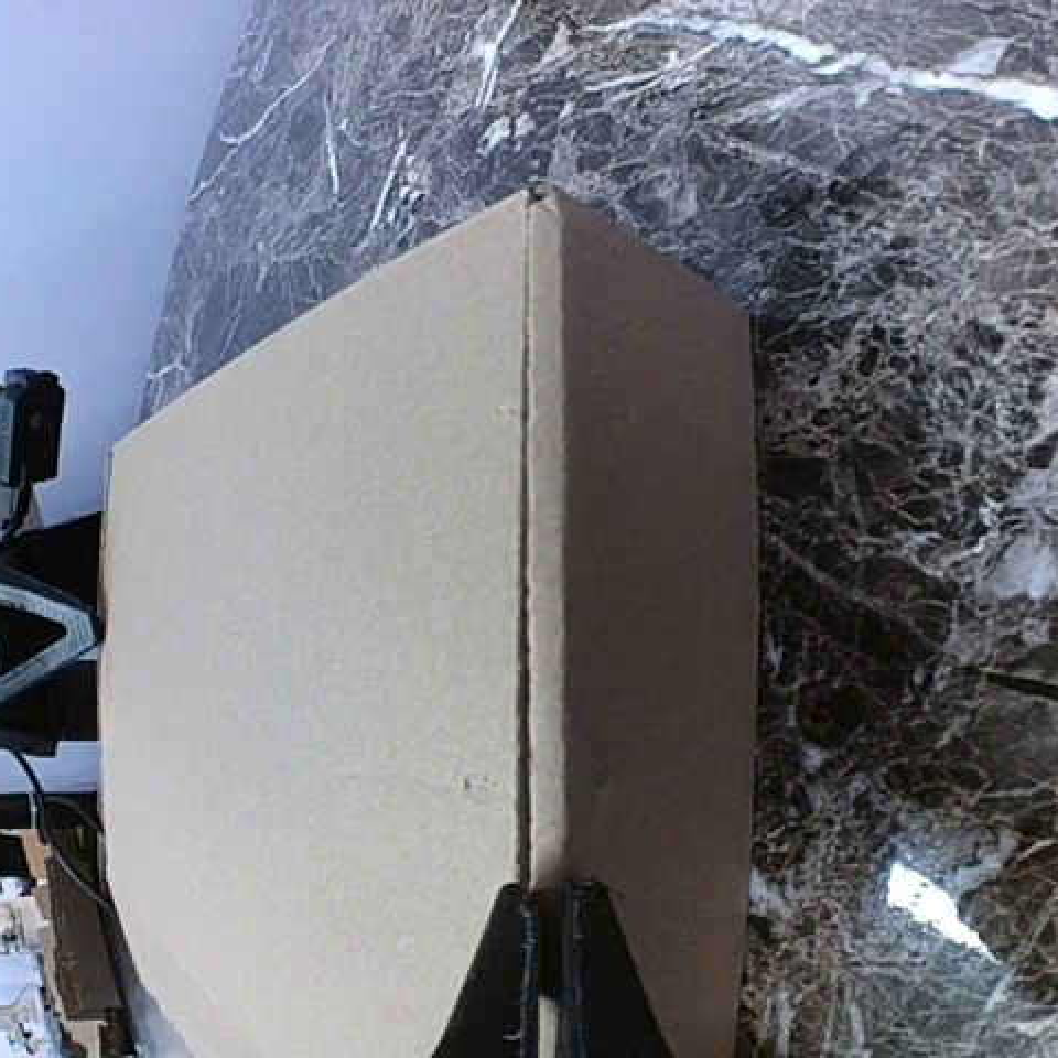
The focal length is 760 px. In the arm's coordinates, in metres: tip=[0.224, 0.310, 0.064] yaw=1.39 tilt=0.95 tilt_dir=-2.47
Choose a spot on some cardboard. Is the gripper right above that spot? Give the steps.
Cardboard: at (428, 556)
Spot straight below the gripper: (678, 867)
Gap right in the picture ~ -0.024 m
Gap up in the picture ~ 0.050 m
Picture right, in the arm's axes = (cos(yaw), sin(yaw)) = (cos(1.39), sin(1.39)) = (0.180, 0.984)
Picture up, in the arm's axes = (-sin(yaw), cos(yaw)) = (-0.984, 0.180)
Move = gap right * picture right + gap up * picture up = -0.024 * (0.180, 0.984) + 0.050 * (-0.984, 0.180) = (-0.054, -0.015) m
New position = tip + move = (0.224, 0.310) + (-0.054, -0.015) = (0.170, 0.295) m
Length of the move = sqrt((-0.054)**2 + (-0.015)**2) = 0.056 m
Lined up (within 0.02 m)? 0.056 >= 0.02, so no
